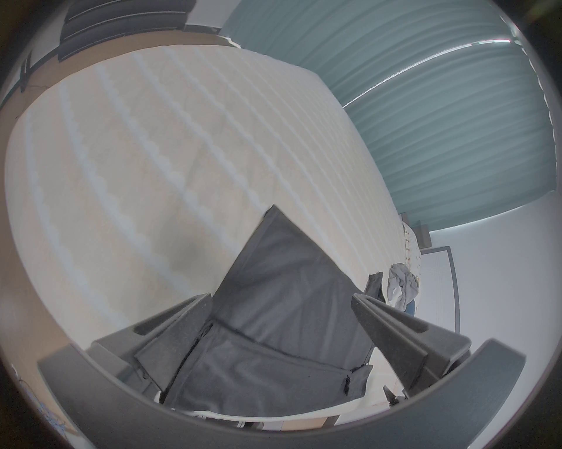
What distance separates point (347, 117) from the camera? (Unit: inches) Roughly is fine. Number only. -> 34
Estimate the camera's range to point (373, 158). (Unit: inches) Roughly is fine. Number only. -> 50
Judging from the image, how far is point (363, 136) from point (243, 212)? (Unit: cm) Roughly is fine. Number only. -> 149
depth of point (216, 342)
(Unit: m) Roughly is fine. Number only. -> 0.15
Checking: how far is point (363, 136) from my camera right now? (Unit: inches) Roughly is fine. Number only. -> 46
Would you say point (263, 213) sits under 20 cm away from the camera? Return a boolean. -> False
